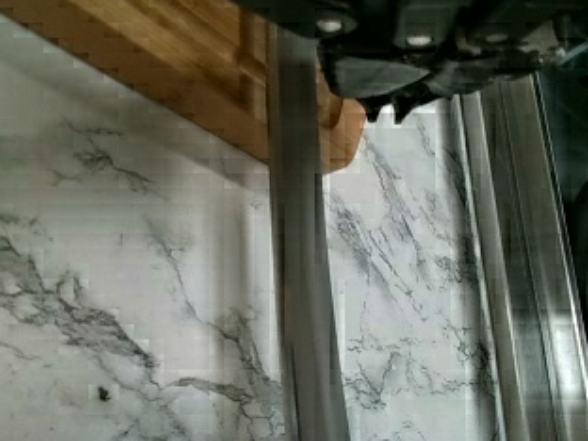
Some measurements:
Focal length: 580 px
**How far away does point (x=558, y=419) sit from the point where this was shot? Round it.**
11 inches from the camera.

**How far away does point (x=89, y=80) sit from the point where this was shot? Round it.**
7 inches from the camera.

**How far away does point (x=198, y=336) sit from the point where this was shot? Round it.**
7 inches from the camera.

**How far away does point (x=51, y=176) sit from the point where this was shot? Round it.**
6 inches from the camera.

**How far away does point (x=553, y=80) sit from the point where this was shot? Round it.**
16 inches from the camera.

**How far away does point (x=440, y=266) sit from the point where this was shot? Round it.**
12 inches from the camera.

